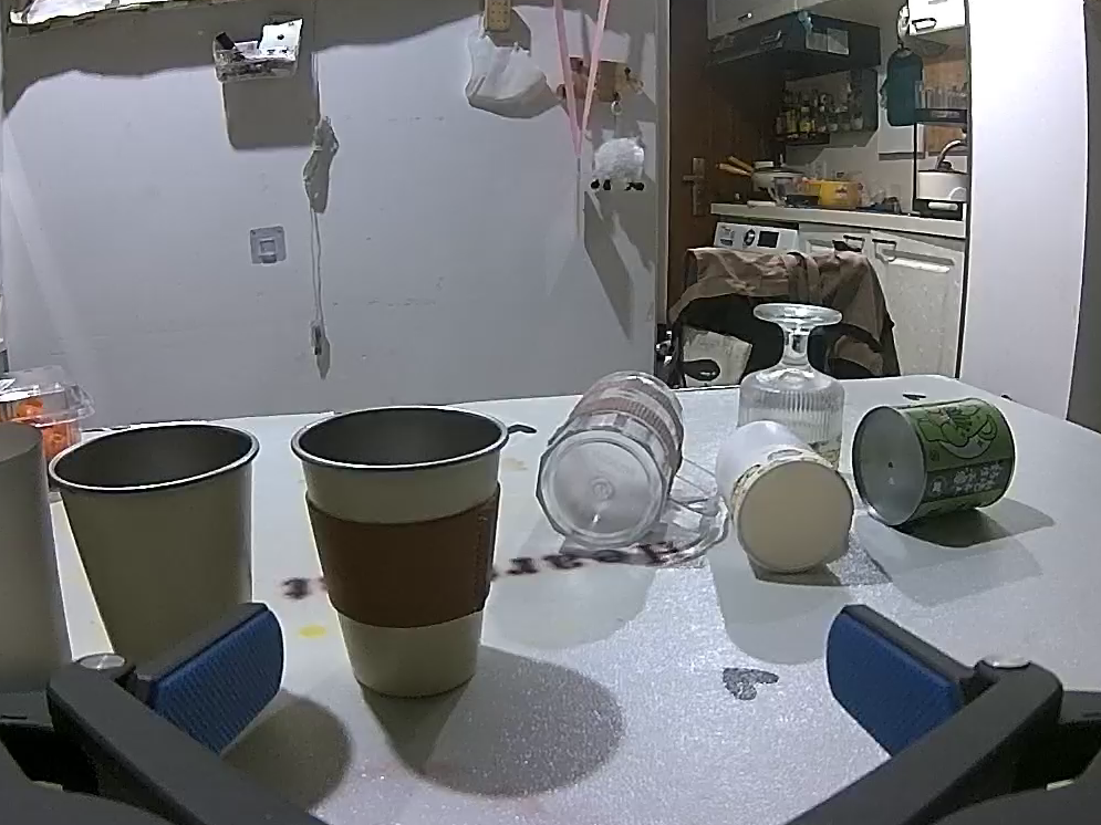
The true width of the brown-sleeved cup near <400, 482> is 0.068 meters.
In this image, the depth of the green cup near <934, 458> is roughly 0.455 meters.
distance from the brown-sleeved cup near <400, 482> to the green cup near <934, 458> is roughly 0.326 meters
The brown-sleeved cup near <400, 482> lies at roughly 0.286 meters from the camera.
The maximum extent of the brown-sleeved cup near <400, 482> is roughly 0.119 meters.
